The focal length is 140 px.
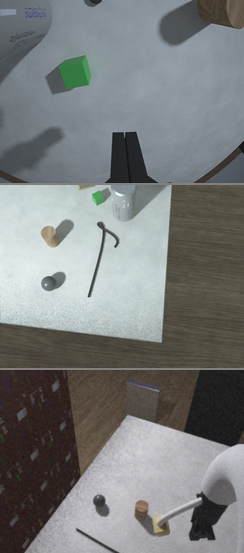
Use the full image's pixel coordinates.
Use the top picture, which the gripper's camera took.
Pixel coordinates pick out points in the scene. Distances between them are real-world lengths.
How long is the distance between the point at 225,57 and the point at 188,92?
0.278ft

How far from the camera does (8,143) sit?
0.219 meters

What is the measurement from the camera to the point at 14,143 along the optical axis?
21.8 cm

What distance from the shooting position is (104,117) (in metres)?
0.200

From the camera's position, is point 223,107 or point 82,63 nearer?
point 82,63

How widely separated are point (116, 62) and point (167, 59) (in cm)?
6.4

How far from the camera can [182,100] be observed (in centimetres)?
20.0

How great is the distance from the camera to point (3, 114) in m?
0.181

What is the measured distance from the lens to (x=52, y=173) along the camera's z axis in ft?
0.930

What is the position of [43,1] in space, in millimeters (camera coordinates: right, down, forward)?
(-74, -87, 98)

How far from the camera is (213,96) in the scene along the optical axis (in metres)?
0.204

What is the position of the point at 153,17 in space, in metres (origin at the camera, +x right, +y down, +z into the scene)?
(0.036, -0.082, 0.138)

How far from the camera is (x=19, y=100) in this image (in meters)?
0.171

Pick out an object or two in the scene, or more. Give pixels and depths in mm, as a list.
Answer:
- cylinder [224, 12]: 94 mm
- block [75, 72]: 134 mm

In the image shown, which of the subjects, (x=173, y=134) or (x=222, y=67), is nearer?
(x=222, y=67)

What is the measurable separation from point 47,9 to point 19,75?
10.1cm

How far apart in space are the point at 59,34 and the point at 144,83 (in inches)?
4.75

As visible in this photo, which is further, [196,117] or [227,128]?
[227,128]
